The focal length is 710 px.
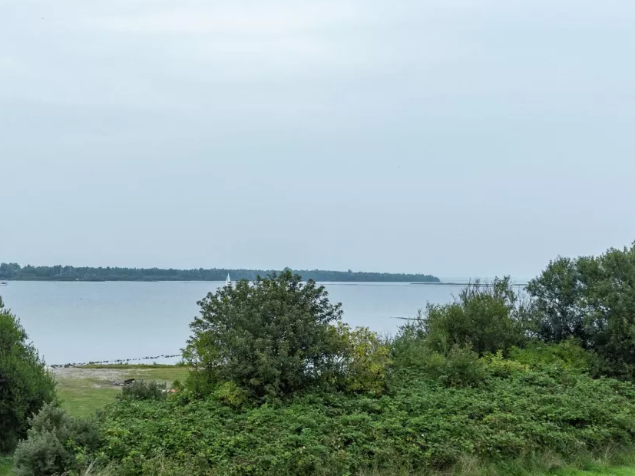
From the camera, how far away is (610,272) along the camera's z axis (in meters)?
20.2

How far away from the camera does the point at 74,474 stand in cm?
1067

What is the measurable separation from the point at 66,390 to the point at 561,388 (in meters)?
16.1

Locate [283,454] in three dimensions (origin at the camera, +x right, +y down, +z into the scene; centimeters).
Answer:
(-54, 336, 1081)

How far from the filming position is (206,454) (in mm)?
10694

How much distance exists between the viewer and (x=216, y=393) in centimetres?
1387

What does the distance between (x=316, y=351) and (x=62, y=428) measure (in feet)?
17.4

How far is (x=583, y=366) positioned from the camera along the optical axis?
18.3 meters

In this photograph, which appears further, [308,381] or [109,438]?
[308,381]

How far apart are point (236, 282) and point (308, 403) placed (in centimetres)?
343

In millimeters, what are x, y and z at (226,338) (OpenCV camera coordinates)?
(-1898, 2095, 14440)

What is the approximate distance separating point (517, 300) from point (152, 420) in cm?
1251

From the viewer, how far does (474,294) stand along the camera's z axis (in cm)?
2115

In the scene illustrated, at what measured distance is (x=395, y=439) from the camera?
11827 millimetres

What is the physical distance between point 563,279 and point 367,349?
827 cm

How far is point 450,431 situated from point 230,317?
16.7 feet

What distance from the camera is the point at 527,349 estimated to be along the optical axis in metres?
19.4

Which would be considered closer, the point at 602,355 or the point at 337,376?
the point at 337,376

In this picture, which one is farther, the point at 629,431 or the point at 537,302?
the point at 537,302

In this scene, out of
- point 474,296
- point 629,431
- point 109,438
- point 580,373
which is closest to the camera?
point 109,438

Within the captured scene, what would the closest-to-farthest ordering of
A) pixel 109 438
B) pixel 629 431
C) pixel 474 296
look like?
1. pixel 109 438
2. pixel 629 431
3. pixel 474 296

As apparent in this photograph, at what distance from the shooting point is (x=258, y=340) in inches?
550

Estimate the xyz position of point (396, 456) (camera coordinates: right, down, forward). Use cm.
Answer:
(125, 356, 1150)
